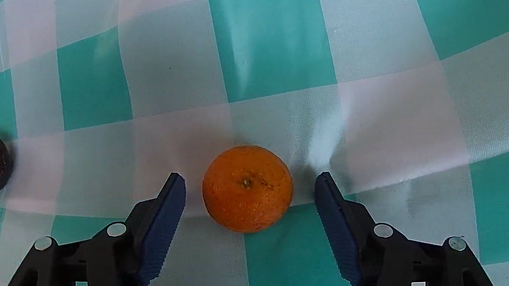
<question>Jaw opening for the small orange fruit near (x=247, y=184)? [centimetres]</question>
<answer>~3.6 cm</answer>
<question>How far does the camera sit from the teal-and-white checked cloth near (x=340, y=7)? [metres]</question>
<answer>~0.123 m</answer>
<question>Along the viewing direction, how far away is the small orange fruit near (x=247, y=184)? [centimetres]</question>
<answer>~9.7 cm</answer>
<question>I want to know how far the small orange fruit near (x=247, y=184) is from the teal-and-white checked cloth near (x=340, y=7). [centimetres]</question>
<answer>~9.7 cm</answer>
